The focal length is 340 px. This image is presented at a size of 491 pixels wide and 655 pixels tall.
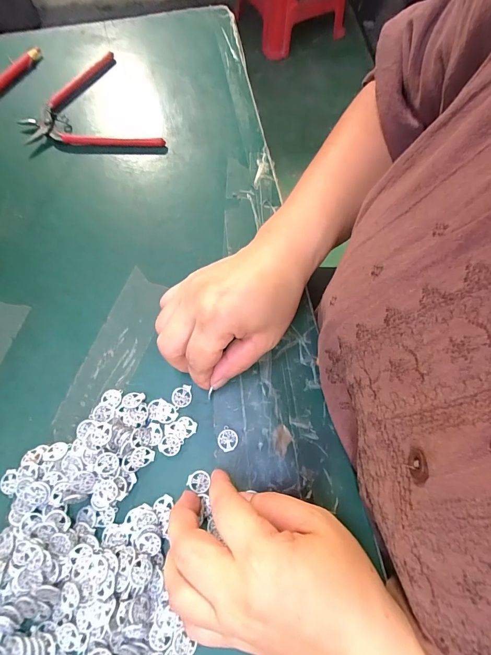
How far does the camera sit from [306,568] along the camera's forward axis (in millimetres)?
160

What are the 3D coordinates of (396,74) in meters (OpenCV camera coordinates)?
(0.110, -0.184, 0.245)

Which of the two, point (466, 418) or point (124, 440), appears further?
point (124, 440)

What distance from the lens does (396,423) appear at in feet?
0.533

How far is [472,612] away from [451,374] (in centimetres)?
9.0

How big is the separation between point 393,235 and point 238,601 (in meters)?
0.195

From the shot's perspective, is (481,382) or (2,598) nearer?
(481,382)

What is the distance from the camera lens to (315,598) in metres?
0.156

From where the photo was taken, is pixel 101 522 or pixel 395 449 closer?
pixel 395 449

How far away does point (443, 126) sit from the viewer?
0.172 m

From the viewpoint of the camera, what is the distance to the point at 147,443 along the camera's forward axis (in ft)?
0.807

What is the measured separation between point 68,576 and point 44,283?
0.724ft

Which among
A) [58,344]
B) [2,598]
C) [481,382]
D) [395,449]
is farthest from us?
[58,344]

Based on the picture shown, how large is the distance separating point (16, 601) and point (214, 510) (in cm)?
14.6

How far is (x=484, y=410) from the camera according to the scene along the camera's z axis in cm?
13.3

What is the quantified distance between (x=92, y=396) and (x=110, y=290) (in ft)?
0.296

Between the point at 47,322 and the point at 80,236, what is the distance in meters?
0.086

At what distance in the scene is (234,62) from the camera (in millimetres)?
387

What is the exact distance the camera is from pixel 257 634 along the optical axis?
0.518 ft

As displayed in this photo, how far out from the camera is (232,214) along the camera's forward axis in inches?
12.55

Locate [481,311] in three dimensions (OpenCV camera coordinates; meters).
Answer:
(0.096, -0.006, 0.137)

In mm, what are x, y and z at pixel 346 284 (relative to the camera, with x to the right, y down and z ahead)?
(58, -25, 194)

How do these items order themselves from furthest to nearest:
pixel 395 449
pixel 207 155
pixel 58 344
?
pixel 207 155 → pixel 58 344 → pixel 395 449
